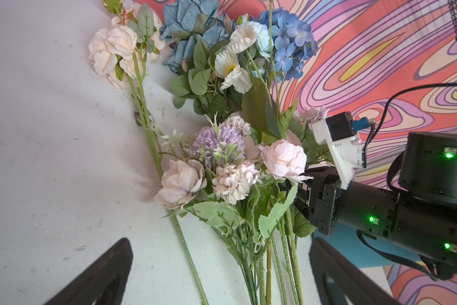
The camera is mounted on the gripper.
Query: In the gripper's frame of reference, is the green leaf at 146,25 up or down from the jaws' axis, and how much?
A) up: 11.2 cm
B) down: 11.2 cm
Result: A)
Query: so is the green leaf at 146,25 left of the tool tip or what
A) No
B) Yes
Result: B)
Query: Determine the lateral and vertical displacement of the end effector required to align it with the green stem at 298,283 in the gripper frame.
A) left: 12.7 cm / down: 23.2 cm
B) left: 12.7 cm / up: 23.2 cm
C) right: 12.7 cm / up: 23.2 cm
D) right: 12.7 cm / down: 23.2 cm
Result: D)
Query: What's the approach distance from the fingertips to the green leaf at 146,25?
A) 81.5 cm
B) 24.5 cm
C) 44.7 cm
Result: B)
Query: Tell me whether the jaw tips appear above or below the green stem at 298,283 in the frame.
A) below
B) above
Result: B)
